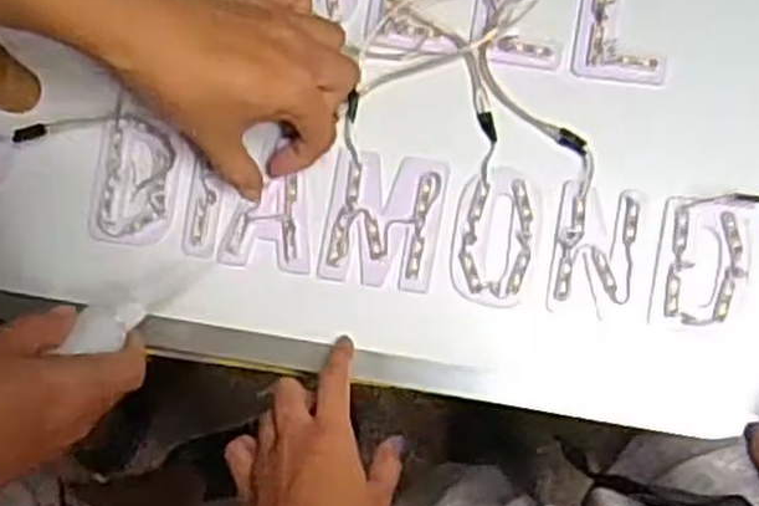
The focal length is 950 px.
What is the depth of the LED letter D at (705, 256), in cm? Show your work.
Edges: (697, 201), (697, 328)
True size: about 7.6 cm
Size in pixels = 328 - 201 = 127 px
Depth = focal length * true size / size in pixels = 950 * 7.6 / 127 = 56.9 cm
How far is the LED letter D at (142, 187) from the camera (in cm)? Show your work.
Edges: (143, 114), (122, 244)
True size: about 8.2 cm
Size in pixels = sqrt((143 - 122)^2 + (244 - 114)^2) = 132 px
Depth = focal length * true size / size in pixels = 950 * 8.2 / 132 = 59.0 cm
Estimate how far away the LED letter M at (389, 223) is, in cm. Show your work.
Edges: (404, 158), (382, 287)
True size: about 8.1 cm
Size in pixels = sqrt((404 - 382)^2 + (287 - 158)^2) = 131 px
Depth = focal length * true size / size in pixels = 950 * 8.1 / 131 = 58.7 cm
